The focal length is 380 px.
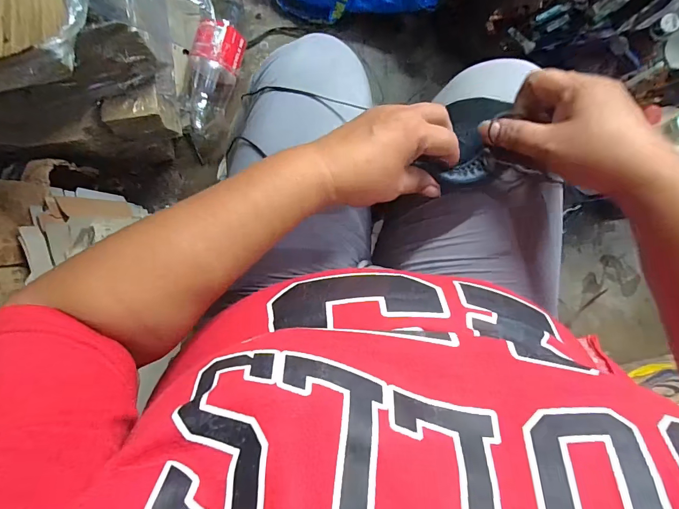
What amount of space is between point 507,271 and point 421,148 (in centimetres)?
14.1

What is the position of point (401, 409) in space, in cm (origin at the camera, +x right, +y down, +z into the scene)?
(2.5, 6.4, 15.6)

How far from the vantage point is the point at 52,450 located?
0.142m

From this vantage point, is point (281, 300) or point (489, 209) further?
point (489, 209)

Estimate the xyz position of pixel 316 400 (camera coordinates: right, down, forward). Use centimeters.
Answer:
(-1.0, 5.7, 14.8)

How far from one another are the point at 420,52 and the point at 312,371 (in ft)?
2.603

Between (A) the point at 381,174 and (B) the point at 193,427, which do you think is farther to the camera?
(A) the point at 381,174

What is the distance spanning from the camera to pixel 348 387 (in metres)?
0.155

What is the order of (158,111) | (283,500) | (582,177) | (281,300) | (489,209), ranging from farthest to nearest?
(158,111), (489,209), (582,177), (281,300), (283,500)

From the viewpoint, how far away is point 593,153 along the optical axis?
0.875 feet

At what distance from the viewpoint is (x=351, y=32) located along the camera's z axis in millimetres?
758

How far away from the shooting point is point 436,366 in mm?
178

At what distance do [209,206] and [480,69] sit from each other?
31.8cm

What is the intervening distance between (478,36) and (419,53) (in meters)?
0.115

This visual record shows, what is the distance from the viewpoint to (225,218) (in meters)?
0.244

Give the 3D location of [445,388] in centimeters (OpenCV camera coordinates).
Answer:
(4.6, 5.9, 17.0)

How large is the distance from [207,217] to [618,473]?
0.767 feet

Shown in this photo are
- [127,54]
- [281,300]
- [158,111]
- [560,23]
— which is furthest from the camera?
[560,23]

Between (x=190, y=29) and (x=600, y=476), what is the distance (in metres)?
0.884

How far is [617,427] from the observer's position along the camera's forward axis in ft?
0.506

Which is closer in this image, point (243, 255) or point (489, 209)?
point (243, 255)

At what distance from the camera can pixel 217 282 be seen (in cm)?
25.1

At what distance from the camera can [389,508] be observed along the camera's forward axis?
0.421 ft
